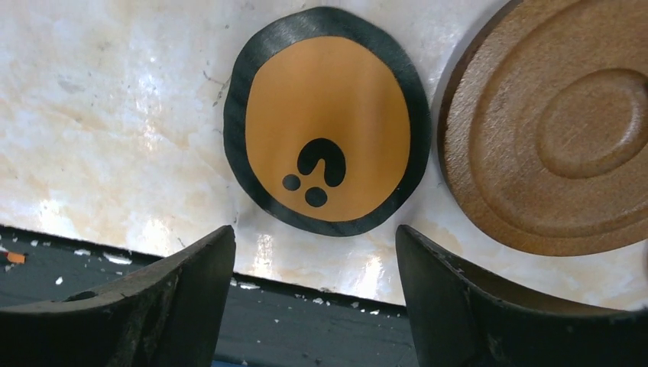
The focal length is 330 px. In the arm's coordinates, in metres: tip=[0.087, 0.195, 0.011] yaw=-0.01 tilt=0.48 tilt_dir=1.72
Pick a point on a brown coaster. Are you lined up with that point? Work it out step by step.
Brown coaster: at (543, 124)
Spot straight below the gripper: (315, 228)
Offset right in the image: about 0.084 m
Offset up in the image: about 0.051 m
Image right, in the arm's axes = (cos(yaw), sin(yaw)) = (cos(-0.01), sin(-0.01)) = (1.000, -0.010)
Image up, in the arm's axes = (-sin(yaw), cos(yaw)) = (0.010, 1.000)
Move = offset right * image right + offset up * image up = 0.084 * (1.000, -0.010) + 0.051 * (0.010, 1.000) = (0.085, 0.050) m
New position = tip + move = (0.087, 0.195) + (0.085, 0.050) = (0.172, 0.245) m
Distance to move = sqrt(0.085^2 + 0.050^2) = 0.099 m
Lined up (within 0.02 m)? 0.099 >= 0.02, so no
